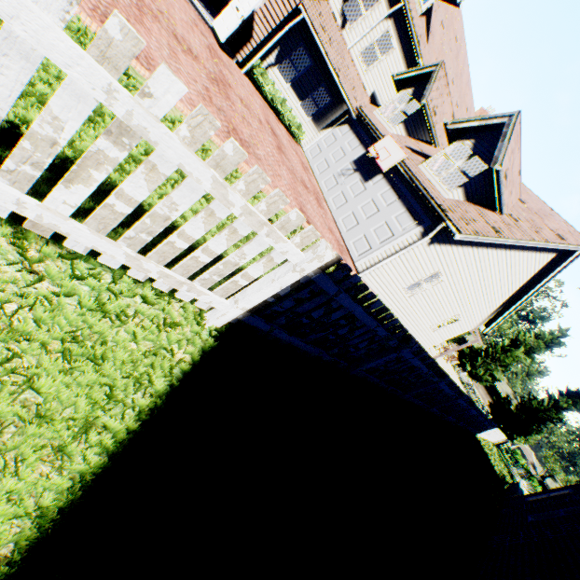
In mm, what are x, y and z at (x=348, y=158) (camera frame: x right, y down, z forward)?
(2804, -6374, 14474)

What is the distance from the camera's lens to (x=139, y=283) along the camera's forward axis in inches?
94.0

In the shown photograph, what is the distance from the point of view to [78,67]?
118 centimetres

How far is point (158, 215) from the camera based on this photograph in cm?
182

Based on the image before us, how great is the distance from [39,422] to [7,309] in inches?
25.8

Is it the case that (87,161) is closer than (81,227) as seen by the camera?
Yes

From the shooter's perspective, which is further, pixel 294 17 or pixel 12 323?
pixel 294 17

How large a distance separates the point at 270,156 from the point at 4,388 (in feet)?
30.1

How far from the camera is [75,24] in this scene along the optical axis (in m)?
3.76

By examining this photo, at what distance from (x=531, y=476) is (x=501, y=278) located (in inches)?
2240

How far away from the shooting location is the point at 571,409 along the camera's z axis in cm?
3483

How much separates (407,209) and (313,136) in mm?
8346

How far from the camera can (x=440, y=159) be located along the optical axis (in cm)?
1203

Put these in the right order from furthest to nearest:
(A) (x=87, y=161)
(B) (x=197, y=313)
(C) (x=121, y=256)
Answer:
1. (B) (x=197, y=313)
2. (C) (x=121, y=256)
3. (A) (x=87, y=161)

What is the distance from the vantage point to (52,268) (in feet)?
6.05

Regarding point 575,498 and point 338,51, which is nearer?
point 575,498

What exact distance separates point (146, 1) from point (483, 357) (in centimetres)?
4603

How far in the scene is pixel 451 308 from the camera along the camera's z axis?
1481cm

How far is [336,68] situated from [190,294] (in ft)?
49.6

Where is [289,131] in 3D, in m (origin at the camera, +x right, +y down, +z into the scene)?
(-0.04, -8.43, 15.97)

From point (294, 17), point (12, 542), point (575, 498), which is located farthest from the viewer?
point (294, 17)

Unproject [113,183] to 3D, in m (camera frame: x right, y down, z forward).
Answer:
(-1.62, -0.98, 2.72)

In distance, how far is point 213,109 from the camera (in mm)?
6752
